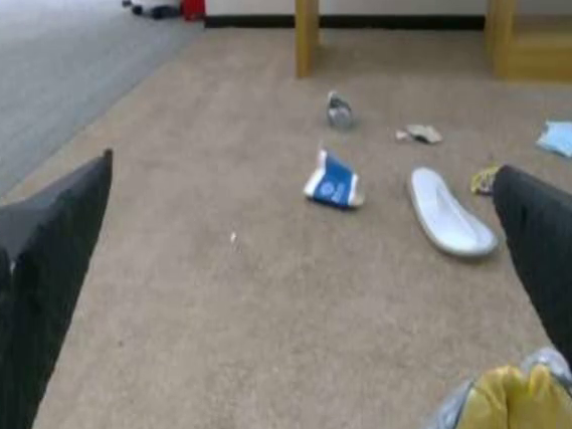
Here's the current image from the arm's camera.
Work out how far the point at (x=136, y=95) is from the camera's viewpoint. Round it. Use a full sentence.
From where the picture was taken, the point at (x=136, y=95) is about 64 inches away.

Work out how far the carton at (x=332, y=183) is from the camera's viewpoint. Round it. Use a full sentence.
From where the picture was taken, the carton at (x=332, y=183) is about 40 inches away.

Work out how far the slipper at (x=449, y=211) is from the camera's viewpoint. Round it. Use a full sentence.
From where the picture was taken, the slipper at (x=449, y=211) is about 37 inches away.

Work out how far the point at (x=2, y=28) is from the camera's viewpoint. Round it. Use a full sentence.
From where the picture was taken, the point at (x=2, y=28) is about 101 inches away.

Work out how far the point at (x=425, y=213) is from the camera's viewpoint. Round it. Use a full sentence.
From where the picture was taken, the point at (x=425, y=213) is about 37 inches away.

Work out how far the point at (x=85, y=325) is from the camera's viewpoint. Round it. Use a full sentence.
From where the picture was taken, the point at (x=85, y=325) is about 31 inches away.

